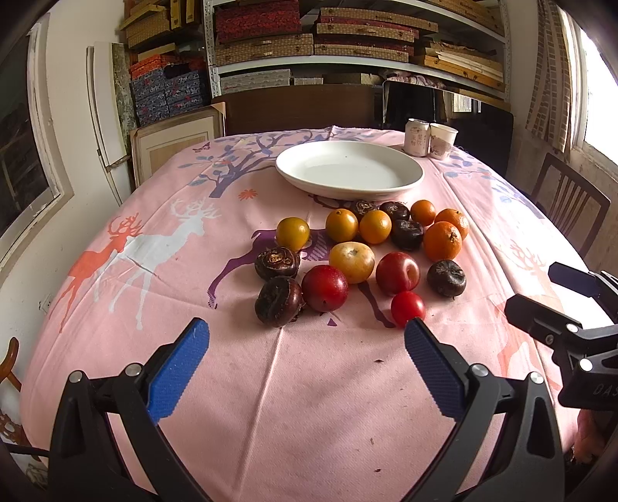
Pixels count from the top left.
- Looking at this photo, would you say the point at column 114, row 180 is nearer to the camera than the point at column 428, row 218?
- No.
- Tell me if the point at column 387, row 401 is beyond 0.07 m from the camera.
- Yes.
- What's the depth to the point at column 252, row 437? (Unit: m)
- 0.118 m.
